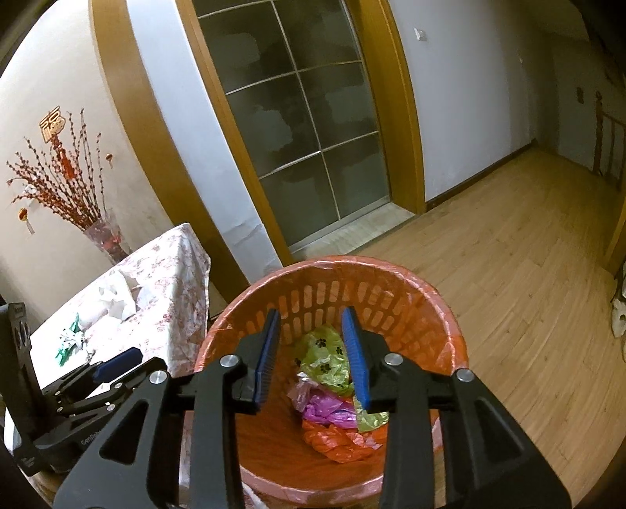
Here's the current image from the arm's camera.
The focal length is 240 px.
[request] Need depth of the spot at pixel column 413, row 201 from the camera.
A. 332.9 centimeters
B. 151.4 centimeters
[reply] B
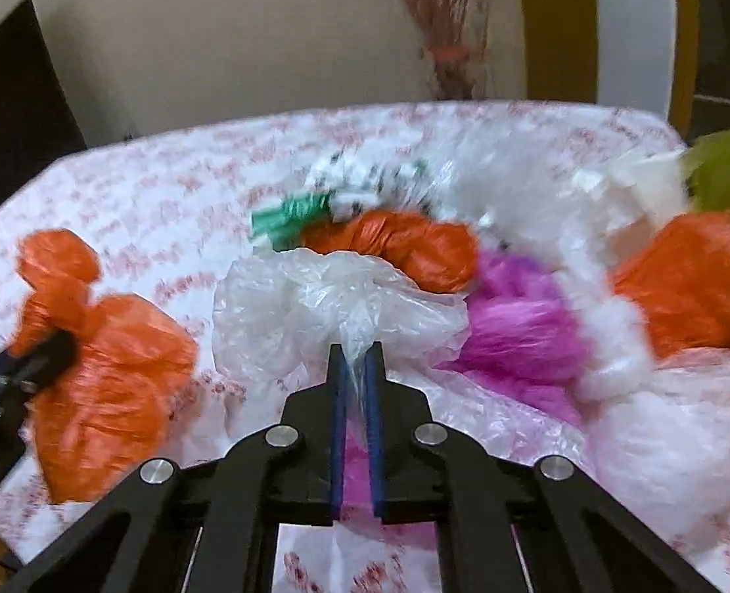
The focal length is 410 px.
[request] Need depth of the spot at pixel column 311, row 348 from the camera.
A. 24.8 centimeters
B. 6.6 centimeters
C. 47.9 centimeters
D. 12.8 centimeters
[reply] D
